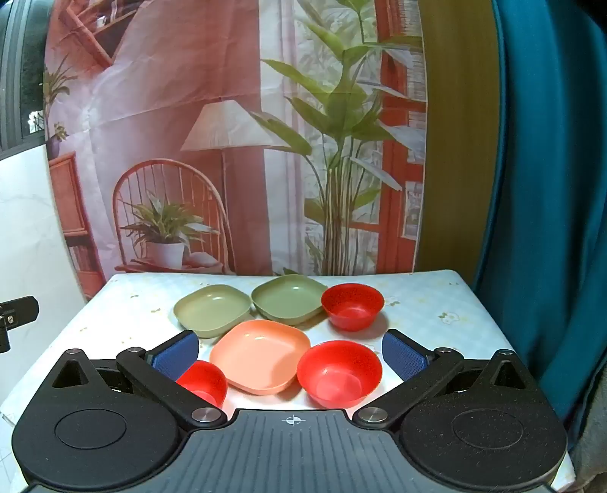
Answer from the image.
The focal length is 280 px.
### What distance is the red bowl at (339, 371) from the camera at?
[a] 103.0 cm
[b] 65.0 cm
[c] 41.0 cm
[c] 41.0 cm

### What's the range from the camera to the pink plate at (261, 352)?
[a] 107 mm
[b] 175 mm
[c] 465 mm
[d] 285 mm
[c] 465 mm

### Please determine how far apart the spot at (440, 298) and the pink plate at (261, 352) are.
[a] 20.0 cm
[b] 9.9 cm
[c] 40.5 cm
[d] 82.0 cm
[c] 40.5 cm

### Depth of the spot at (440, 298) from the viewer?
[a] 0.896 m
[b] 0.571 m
[b] 0.571 m

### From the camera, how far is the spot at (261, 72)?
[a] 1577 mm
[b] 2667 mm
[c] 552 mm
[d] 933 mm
[c] 552 mm

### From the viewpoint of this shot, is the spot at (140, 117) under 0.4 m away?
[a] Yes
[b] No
[b] No

